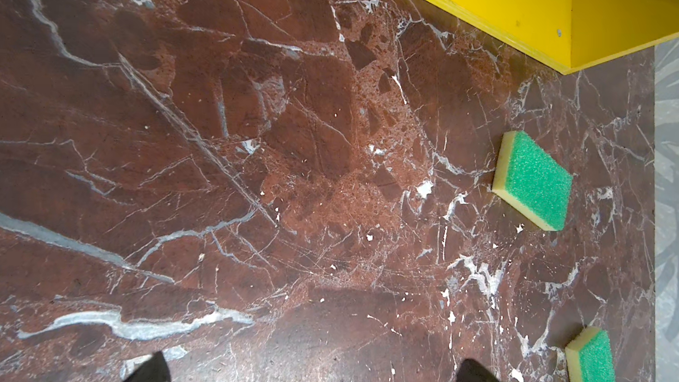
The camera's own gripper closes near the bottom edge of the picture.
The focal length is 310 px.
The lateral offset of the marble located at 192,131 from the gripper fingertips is 7.7 centimeters left.
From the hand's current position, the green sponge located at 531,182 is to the right.
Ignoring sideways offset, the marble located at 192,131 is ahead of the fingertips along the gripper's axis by 13.7 centimeters.
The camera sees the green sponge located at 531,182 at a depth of 33.9 centimeters.
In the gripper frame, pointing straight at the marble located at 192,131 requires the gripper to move up.
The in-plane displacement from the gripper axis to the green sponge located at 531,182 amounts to 24.7 centimeters right and 4.6 centimeters down.
